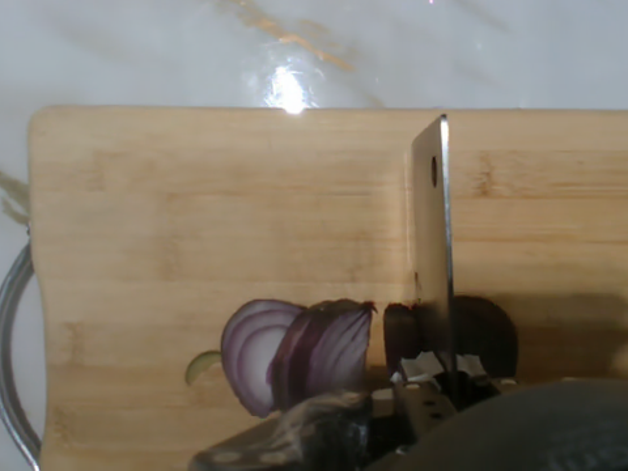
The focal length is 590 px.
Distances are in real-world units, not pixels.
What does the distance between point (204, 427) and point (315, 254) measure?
0.10m

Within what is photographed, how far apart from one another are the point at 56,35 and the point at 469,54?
194 mm

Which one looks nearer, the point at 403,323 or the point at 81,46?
the point at 403,323

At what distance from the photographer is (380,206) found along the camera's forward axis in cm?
26.5

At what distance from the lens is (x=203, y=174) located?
26.8 centimetres

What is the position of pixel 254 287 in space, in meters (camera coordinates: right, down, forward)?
(-0.027, 0.024, 0.271)

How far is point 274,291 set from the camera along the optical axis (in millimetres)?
270

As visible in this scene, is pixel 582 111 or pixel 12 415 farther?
pixel 12 415

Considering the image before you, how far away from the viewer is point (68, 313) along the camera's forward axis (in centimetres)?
27.7

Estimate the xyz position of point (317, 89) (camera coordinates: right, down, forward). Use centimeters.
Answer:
(0.2, -6.9, 28.1)

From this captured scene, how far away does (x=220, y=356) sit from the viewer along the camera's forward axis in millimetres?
273

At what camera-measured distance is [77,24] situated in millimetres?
285

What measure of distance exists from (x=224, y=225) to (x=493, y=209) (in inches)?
4.76

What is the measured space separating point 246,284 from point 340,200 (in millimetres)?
57

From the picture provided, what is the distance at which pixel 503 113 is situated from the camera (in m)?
0.26

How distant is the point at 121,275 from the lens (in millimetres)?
274

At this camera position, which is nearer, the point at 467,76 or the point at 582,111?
the point at 582,111

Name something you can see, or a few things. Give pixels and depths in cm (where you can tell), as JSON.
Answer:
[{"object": "small purple-red onion", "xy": [302, 353], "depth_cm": 24.2}, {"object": "wooden cutting board", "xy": [172, 208], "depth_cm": 27.0}, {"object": "cleaver", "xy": [433, 224]}]
